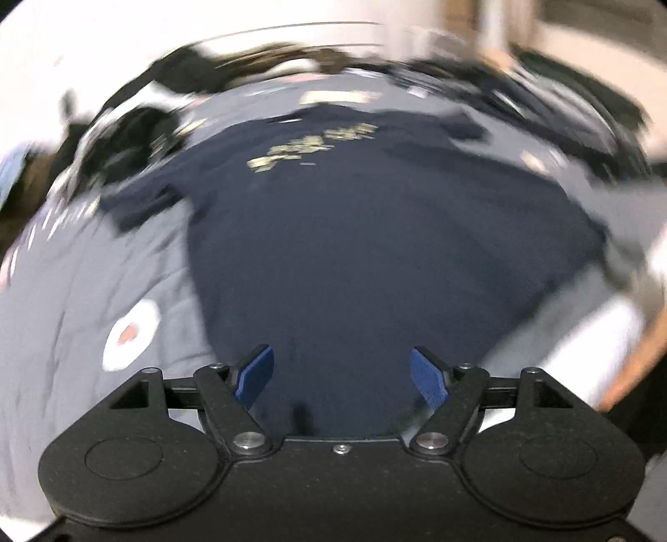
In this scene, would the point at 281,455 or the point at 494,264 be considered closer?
the point at 281,455

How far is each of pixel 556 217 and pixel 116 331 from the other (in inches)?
20.44

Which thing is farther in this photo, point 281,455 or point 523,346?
point 523,346

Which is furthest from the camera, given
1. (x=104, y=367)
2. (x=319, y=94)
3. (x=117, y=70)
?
(x=117, y=70)

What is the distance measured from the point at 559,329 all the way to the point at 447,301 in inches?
4.28

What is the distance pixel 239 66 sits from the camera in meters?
1.169

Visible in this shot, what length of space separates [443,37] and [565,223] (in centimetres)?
191.7

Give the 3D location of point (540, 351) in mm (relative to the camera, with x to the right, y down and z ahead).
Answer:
(159, 62, 209)

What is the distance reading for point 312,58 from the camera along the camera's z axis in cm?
131.4

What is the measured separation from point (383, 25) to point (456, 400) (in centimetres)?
227.2

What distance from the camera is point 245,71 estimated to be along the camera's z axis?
3.923 feet

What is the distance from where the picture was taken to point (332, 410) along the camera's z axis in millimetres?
184

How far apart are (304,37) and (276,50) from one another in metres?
0.340

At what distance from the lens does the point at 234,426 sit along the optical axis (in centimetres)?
6.3

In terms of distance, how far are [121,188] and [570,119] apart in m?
0.939

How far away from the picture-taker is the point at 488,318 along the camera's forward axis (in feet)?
0.760

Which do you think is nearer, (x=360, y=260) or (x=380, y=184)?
(x=360, y=260)

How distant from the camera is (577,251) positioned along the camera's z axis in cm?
28.4

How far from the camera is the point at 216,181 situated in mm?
415

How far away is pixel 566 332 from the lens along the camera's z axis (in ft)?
0.712

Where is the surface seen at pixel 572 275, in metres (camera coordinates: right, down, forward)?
(0.239, 0.002, 0.259)

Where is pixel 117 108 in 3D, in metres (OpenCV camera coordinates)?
(-0.522, -0.384, 0.502)

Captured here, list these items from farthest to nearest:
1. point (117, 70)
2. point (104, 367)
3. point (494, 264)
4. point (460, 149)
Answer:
1. point (117, 70)
2. point (460, 149)
3. point (494, 264)
4. point (104, 367)
